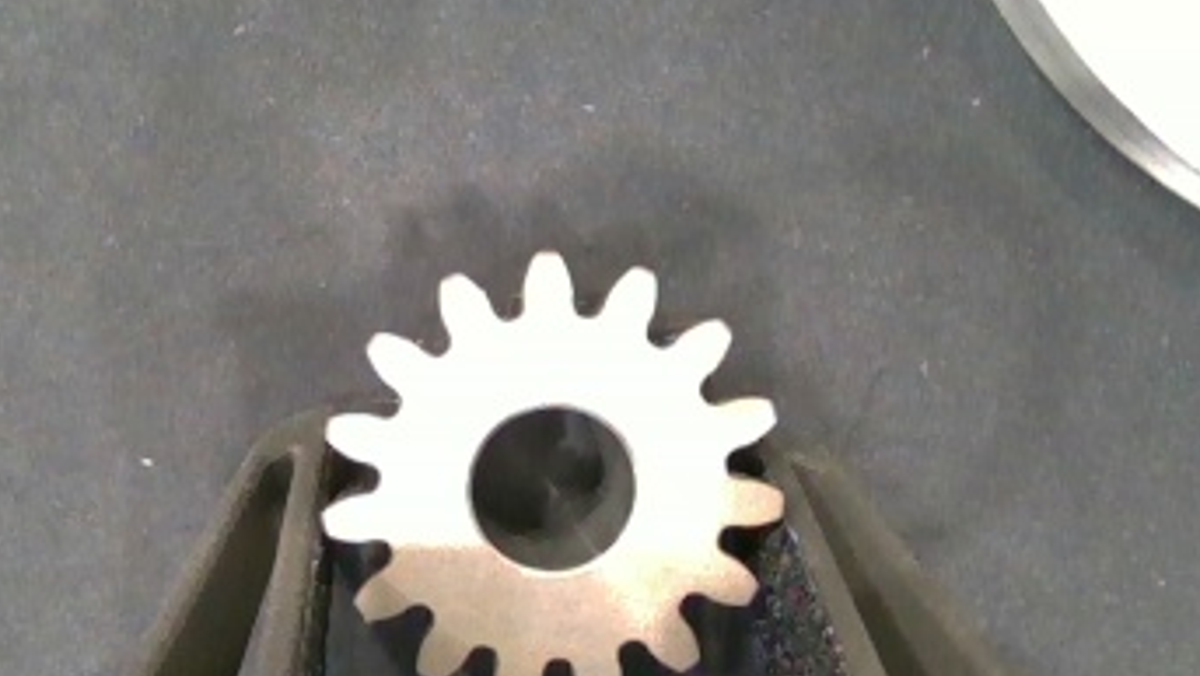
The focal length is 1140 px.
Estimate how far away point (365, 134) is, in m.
0.123
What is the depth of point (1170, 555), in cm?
13.2
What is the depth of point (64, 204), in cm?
12.5
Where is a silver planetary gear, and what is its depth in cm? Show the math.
Location: (558, 366)
Endpoints: (424, 605), (719, 326)
Span in the image = √((719 − 424)² + (605 − 326)²) = 406 px
Physical span ≈ 3.9 cm
Depth = focal length × physical span ÷ span in the image = 1140 × 3.9 ÷ 406 = 11.0 cm
